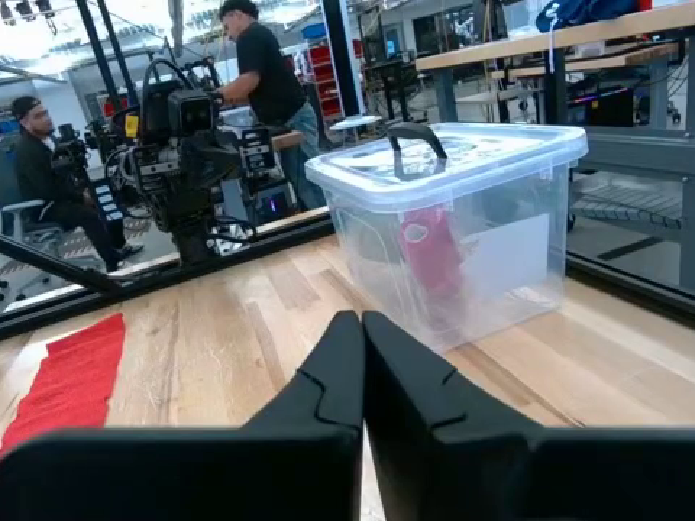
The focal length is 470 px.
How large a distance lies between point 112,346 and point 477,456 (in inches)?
23.50

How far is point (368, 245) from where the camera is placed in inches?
18.25

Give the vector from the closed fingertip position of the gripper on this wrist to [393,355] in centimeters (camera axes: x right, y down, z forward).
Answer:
(0.5, -0.1, -2.8)

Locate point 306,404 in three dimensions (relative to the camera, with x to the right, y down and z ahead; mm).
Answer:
(-6, 20, 63)

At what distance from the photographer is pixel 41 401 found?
46.7 centimetres

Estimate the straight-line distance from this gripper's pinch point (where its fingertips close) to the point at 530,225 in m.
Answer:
0.322

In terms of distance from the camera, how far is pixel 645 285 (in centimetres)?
43.3

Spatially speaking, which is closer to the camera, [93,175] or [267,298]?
[267,298]

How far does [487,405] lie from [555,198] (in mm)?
362

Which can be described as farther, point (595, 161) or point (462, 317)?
point (595, 161)

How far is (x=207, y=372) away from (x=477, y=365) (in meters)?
0.253

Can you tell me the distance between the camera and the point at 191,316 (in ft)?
1.914

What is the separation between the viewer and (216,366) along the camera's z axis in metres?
0.460

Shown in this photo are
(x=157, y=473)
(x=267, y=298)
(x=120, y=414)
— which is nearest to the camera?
(x=157, y=473)

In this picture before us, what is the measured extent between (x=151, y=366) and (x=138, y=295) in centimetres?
25.6

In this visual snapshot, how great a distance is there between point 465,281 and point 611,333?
12.0cm

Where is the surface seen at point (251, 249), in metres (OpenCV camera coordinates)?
(-0.158, -0.018, 0.749)

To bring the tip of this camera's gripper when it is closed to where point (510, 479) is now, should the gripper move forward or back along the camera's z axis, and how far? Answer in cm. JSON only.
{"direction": "back", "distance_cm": 6.8}

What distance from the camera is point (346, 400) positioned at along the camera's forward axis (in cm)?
6.5

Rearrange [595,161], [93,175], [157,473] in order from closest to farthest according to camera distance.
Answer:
[157,473] → [595,161] → [93,175]

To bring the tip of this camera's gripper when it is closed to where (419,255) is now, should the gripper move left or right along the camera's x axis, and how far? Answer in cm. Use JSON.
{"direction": "right", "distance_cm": 5.4}

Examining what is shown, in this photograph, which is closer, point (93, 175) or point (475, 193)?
point (475, 193)

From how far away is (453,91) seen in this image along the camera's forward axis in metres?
2.060

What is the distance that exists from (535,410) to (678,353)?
0.115 metres

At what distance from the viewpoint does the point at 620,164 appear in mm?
1309

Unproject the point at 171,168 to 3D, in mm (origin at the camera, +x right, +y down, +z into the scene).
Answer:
(-230, -120, 590)

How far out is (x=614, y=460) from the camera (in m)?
0.036
